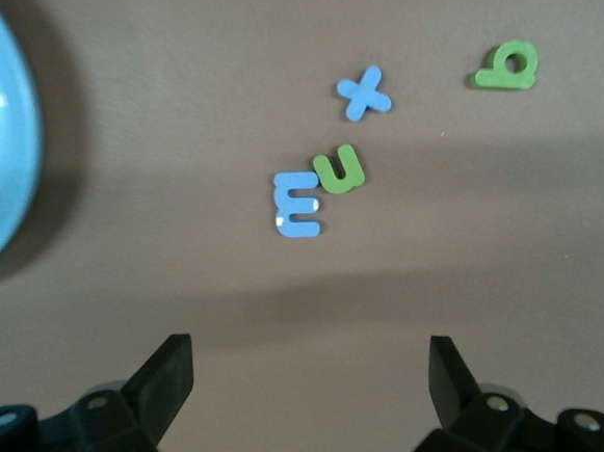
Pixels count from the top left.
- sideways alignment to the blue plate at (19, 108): Left 14.0 centimeters.
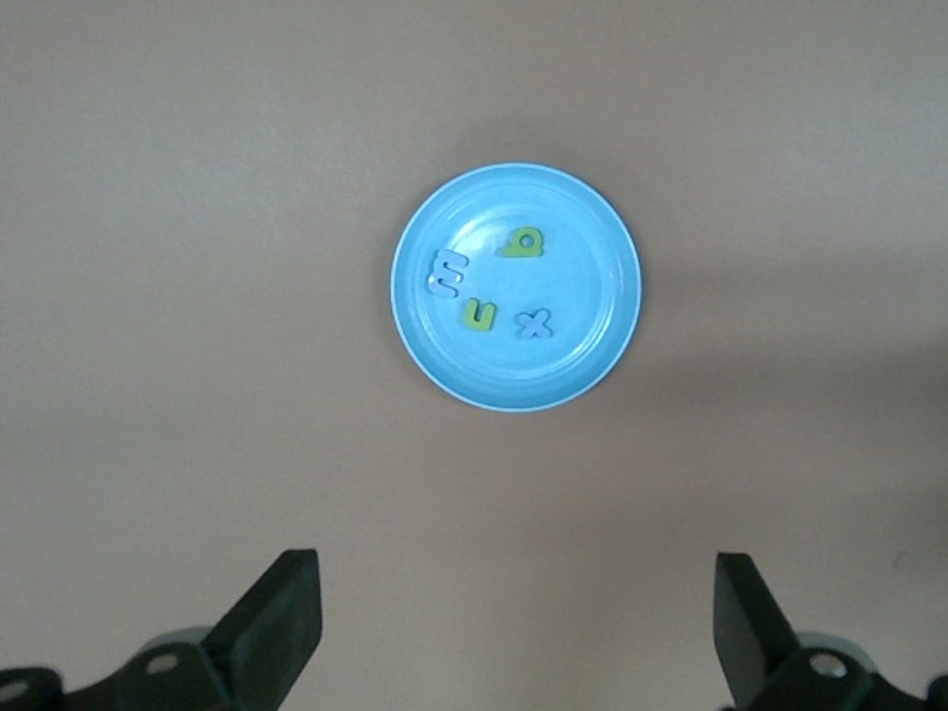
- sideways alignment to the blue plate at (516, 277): Left 2.6 centimeters.
